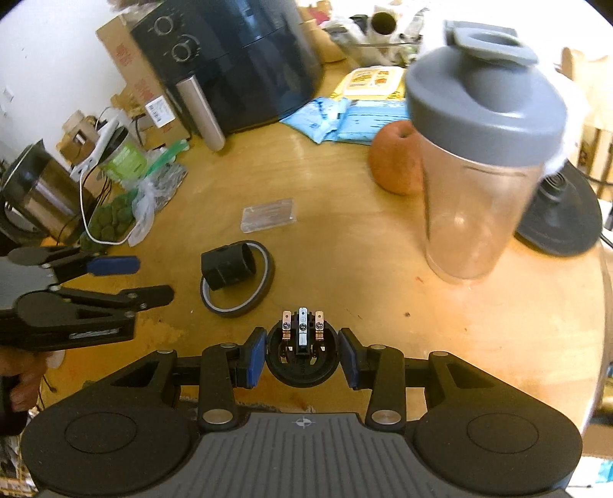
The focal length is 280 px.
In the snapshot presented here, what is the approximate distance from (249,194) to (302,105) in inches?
7.67

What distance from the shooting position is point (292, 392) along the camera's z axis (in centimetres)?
23.3

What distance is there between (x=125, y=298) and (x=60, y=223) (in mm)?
588

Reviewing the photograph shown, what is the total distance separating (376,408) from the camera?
0.201ft

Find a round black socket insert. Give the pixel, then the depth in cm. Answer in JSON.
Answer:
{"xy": [302, 354], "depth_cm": 13.7}

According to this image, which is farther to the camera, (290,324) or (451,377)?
(290,324)

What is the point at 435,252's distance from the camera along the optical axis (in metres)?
0.22

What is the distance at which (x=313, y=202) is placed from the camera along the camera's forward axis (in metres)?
0.33

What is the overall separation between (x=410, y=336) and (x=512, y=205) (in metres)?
0.14

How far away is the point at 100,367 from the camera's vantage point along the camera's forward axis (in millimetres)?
321

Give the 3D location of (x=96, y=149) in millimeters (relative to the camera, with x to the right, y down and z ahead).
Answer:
(-380, -214, 397)

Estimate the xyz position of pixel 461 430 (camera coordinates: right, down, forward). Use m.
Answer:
(0.034, 0.035, 0.047)

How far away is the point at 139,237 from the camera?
414 mm

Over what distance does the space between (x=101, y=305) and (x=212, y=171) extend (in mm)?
334

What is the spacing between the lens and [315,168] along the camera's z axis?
1.176 ft

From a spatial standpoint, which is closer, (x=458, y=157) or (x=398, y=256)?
(x=458, y=157)

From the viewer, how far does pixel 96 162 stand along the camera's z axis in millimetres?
395

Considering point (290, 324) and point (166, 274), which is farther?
point (166, 274)
